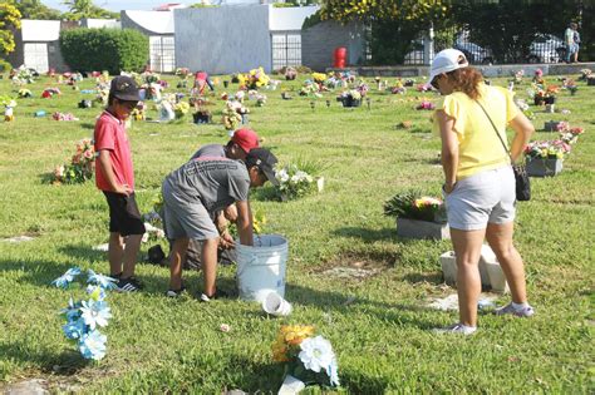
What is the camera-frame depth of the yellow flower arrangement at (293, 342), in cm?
399.0
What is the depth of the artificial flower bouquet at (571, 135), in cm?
1144.5
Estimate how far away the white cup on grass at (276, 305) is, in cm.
503.9
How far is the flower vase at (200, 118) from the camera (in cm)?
1626.6
